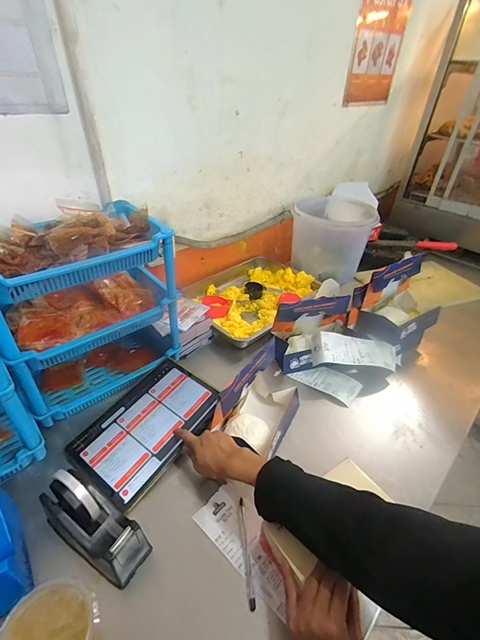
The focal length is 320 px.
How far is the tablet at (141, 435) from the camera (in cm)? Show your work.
Opposite edges: (198, 378), (92, 483)
Real size parallel to the image plane ~ 27.4 cm
Size in pixels = sqrt((198 - 92)**2 + (483 - 378)**2) = 149 px
Distance = focal length * real size / size in pixels = 320 * 27.4 / 149 = 58.8 cm
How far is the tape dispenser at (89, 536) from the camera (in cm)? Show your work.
Opposite edges: (49, 486), (139, 567)
Real size parallel to the image plane ~ 16.6 cm
Size in pixels = sqrt((139 - 49)**2 + (567 - 486)**2) = 121 px
Distance = focal length * real size / size in pixels = 320 * 16.6 / 121 = 43.9 cm
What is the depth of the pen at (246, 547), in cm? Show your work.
Opposite edges: (239, 499), (253, 612)
Real size parallel to the image plane ~ 16.3 cm
Size in pixels = sqrt((253 - 239)**2 + (612 - 499)**2) = 114 px
Distance = focal length * real size / size in pixels = 320 * 16.3 / 114 = 45.8 cm
